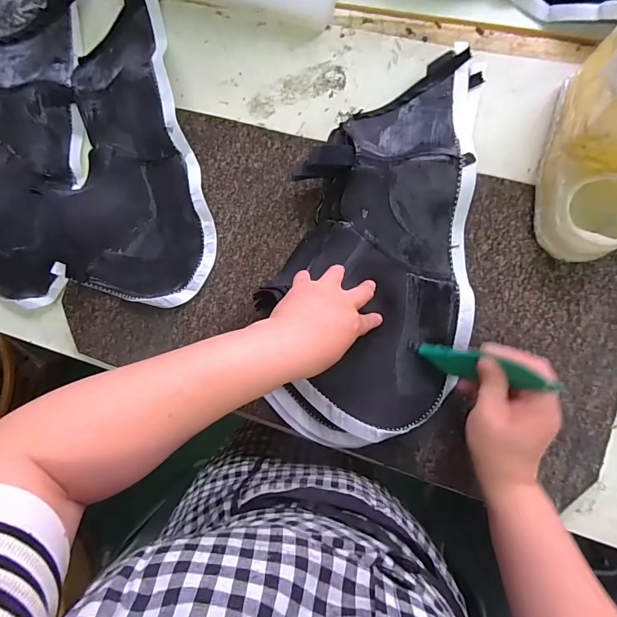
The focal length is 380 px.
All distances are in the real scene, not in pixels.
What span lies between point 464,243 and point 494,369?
14.9 centimetres

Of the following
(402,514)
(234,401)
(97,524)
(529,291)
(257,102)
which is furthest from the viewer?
(97,524)

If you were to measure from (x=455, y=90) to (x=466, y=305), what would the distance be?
0.249 m

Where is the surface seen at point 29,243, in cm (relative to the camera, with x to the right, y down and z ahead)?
(-38.9, -9.1, 48.5)

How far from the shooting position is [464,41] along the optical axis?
453mm

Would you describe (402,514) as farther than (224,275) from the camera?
No

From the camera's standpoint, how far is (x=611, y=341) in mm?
429

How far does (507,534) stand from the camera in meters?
0.341

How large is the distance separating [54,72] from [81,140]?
11.0cm

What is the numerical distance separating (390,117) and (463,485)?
0.415 m

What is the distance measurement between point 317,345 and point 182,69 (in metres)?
0.432

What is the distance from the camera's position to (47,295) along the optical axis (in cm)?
48.2

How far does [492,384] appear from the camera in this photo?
36.2cm

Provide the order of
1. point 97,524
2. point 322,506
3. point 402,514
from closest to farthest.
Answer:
1. point 322,506
2. point 402,514
3. point 97,524

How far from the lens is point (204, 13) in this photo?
19.40 inches

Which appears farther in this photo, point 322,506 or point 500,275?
point 500,275

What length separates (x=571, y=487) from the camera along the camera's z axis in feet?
1.398

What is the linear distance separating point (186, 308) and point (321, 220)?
196 millimetres

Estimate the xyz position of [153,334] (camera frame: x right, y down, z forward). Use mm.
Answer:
(-198, 33, 461)

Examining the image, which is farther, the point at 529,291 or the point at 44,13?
the point at 44,13

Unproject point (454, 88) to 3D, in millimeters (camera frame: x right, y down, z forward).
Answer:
(164, -253, 449)

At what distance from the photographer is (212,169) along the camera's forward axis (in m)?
0.465

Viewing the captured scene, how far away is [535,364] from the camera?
35.3 centimetres
